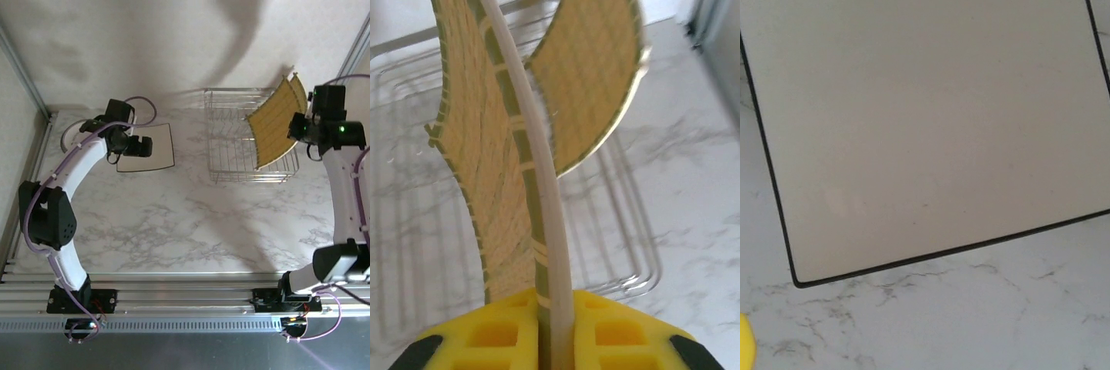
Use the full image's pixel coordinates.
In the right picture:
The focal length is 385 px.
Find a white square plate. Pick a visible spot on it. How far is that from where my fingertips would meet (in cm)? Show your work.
Where the fingertips would meet: at (946, 337), depth: about 9.5 cm
White square plate: at (936, 122), depth: about 24.8 cm
Forward = object depth - fingertip depth = 24.8 - 9.5 = 15.3 cm
Right of the fingertips: about -0.6 cm
Down from the fingertips: about -9.1 cm
Straight-line distance = sqrt(forward^2 + right^2 + down^2) = sqrt(15.3^2 + (-0.6)^2 + (-9.1)^2) = 17.8 cm
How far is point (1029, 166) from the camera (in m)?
0.25
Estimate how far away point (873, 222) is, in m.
0.24
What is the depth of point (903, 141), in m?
0.25
